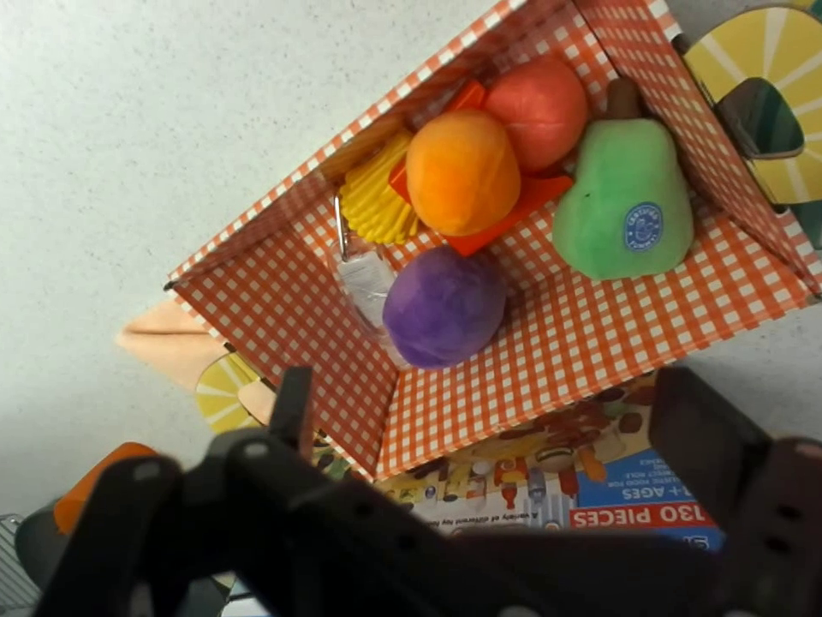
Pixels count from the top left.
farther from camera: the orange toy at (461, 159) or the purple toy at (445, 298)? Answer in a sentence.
Looking at the orange toy at (461, 159) and the purple toy at (445, 298), the one further back is the purple toy.

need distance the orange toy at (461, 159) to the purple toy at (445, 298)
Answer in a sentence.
In the real scene, the orange toy at (461, 159) and the purple toy at (445, 298) are separated by 3.4 inches, point to point.

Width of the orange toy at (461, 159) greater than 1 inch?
yep

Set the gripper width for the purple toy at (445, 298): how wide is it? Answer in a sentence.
The physical width of the purple toy at (445, 298) comes out to 2.9 inches.

